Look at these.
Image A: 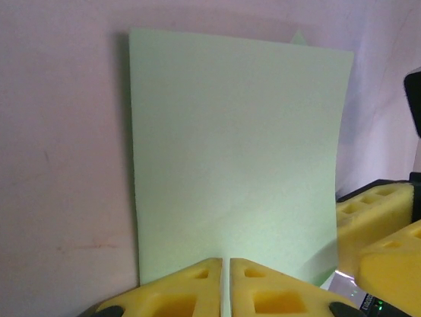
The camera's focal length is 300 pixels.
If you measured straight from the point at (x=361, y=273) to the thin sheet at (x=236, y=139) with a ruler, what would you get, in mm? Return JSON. {"estimate_mm": 74}
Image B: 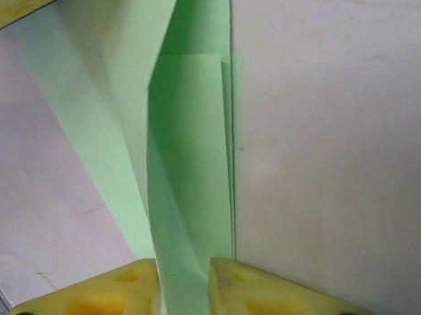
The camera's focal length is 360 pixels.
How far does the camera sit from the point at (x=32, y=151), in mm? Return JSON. {"estimate_mm": 152}
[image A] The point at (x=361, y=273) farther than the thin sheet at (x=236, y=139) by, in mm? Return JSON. {"estimate_mm": 23}
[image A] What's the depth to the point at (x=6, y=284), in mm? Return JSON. {"estimate_mm": 53}
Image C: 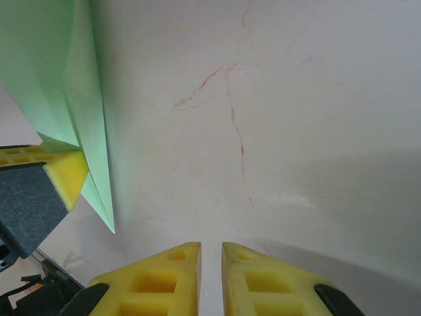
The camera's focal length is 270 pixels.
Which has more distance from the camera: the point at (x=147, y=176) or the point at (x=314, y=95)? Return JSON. {"estimate": "point at (x=147, y=176)"}
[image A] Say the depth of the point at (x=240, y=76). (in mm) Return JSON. {"estimate_mm": 84}
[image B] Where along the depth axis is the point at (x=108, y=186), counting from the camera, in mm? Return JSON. {"estimate_mm": 118}
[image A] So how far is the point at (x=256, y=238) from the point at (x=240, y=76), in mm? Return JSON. {"estimate_mm": 54}
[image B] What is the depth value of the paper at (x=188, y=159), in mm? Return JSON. {"estimate_mm": 87}
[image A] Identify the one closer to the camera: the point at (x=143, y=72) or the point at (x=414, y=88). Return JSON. {"estimate": "point at (x=143, y=72)"}
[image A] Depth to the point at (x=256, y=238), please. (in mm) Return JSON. {"estimate_mm": 102}
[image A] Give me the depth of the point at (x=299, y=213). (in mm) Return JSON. {"estimate_mm": 117}
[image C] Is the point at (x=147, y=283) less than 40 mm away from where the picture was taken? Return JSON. {"estimate": false}
